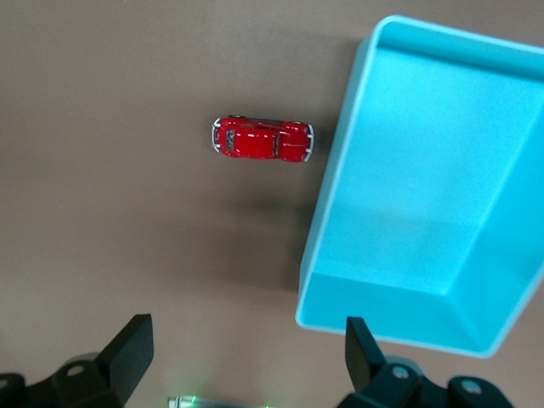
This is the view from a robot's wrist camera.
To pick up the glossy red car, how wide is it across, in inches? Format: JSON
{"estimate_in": 1.7}
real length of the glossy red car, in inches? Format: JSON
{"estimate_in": 4.5}
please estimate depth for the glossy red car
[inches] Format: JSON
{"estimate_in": 13.8}
